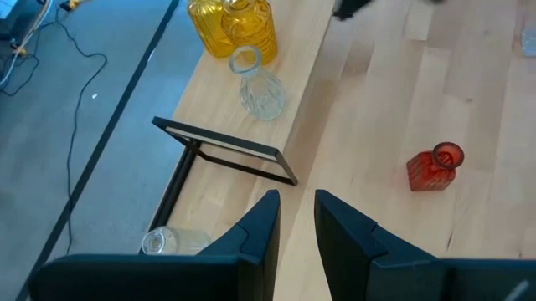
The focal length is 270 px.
Operator: Which of the yellow vase seen at (246,20) or the red vase seen at (432,165) leaves more empty space between itself and the top of the image?
Robot: the red vase
Operator: Picture a shutter sliding up over the image from the bottom. Which gets covered first: the red vase seen at (432,165) or the yellow vase seen at (246,20)?
Robot: the red vase
Operator: Tap the yellow vase seen at (246,20) on its right side, camera view. Does the yellow vase seen at (246,20) end up farther or closer, relative to the red vase seen at (432,165)?
Robot: farther
